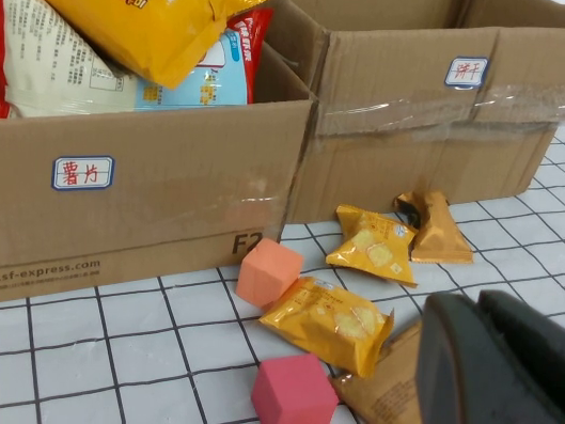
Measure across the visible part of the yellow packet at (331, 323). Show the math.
Real span ~ 7.9 cm
Endpoints: (281, 298), (379, 347)
Apparent span = sqrt((379 - 281)**2 + (347 - 298)**2) = 110 px
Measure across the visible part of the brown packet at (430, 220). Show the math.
Real span ~ 6.6 cm
Endpoints: (422, 193), (443, 262)
Apparent span = sqrt((443 - 422)**2 + (262 - 193)**2) = 72 px
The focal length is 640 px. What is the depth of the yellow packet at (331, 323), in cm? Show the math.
Depth = focal length * real span / apparent span = 640 * 7.9 / 110 = 46.0 cm
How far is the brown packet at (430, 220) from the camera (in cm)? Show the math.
Depth = focal length * real span / apparent span = 640 * 6.6 / 72 = 58.7 cm
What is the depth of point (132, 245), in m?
0.479
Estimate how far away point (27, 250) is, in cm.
44.5
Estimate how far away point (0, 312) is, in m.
0.463
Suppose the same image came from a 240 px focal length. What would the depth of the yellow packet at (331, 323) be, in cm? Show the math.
Depth = focal length * real span / apparent span = 240 * 7.9 / 110 = 17.2 cm
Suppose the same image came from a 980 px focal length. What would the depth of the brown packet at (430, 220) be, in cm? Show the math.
Depth = focal length * real span / apparent span = 980 * 6.6 / 72 = 89.8 cm
